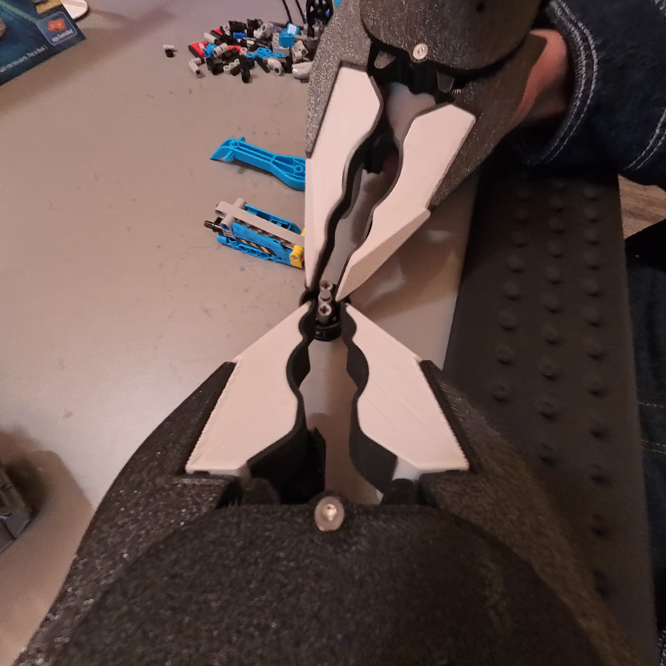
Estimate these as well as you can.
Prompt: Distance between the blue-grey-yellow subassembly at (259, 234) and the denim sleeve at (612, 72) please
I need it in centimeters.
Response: It comes to 25.3 cm.

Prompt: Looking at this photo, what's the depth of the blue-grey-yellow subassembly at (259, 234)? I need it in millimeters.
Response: About 179 mm.

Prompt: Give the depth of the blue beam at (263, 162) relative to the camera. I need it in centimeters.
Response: That's 21.8 cm.

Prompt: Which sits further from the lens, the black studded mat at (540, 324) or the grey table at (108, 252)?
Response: The grey table, I'd say.

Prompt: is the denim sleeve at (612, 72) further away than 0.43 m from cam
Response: No

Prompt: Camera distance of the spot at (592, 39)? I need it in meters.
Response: 0.178 m or so.

